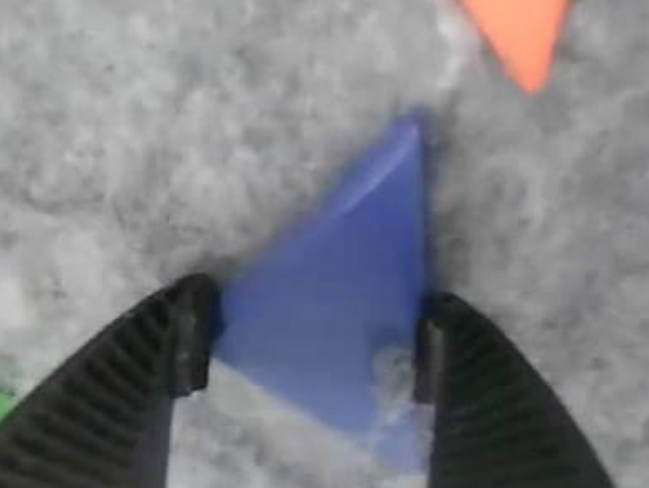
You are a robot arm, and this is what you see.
Looking through the camera, the blue triangle at x=341, y=287 is about 4.7 inches away.
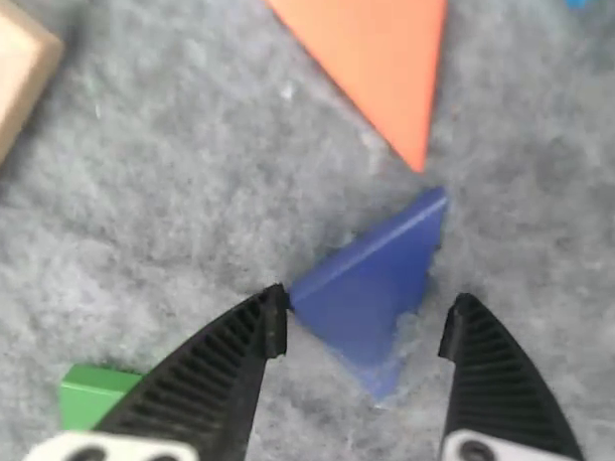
Looking through the camera, the blue triangle at x=377, y=284 is about 4.9 inches away.
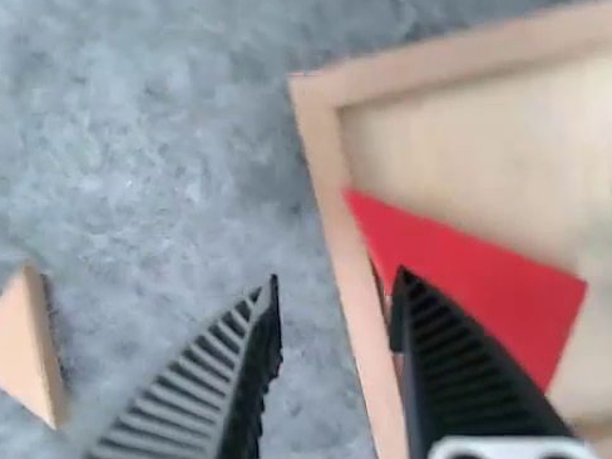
Looking through the camera, the pale wooden triangle at x=18, y=342 is about 5.9 inches away.
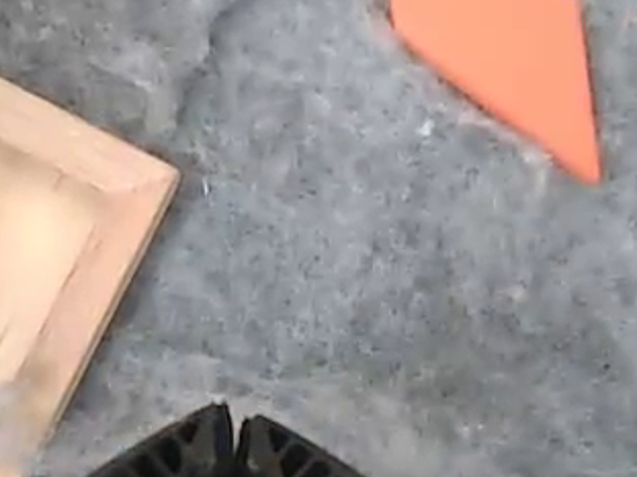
Looking through the camera, the orange parallelogram at x=488, y=3 is about 7.1 inches away.
